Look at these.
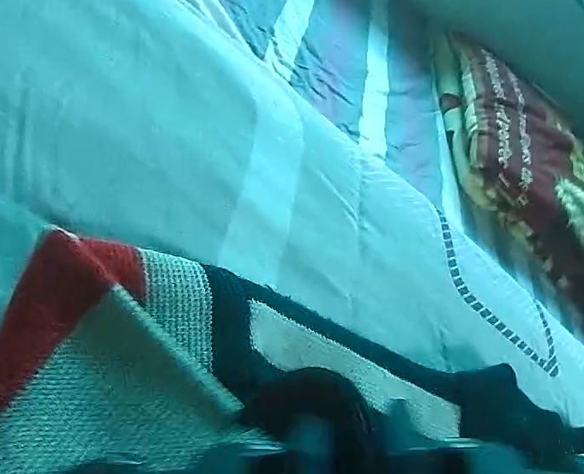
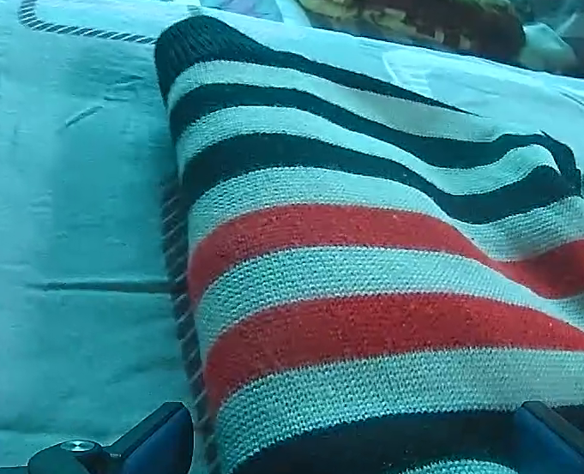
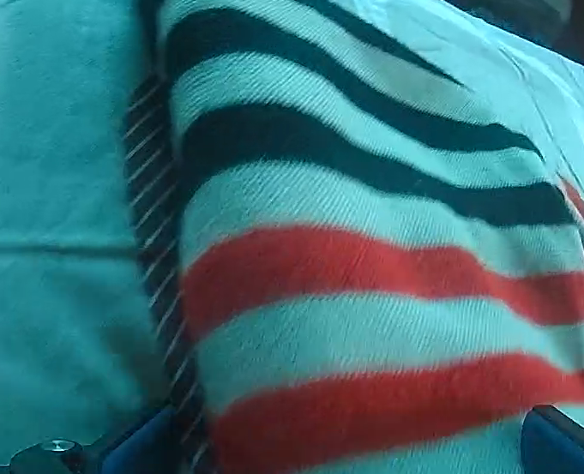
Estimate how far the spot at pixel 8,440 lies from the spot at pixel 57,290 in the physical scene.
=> ~1.5 inches
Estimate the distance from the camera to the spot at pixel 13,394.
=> ~5.2 inches
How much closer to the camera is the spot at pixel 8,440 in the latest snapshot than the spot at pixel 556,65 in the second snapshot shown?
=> 44.1 inches
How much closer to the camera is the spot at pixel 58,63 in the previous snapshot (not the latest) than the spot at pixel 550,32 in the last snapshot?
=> 44.4 inches
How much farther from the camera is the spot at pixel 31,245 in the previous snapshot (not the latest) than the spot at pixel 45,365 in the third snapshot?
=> 2.7 inches
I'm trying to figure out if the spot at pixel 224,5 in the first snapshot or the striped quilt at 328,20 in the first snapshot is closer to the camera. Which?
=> the spot at pixel 224,5 in the first snapshot
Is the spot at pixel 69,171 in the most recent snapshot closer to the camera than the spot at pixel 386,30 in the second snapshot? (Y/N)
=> Y
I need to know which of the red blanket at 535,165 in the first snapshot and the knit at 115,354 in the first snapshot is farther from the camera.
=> the red blanket
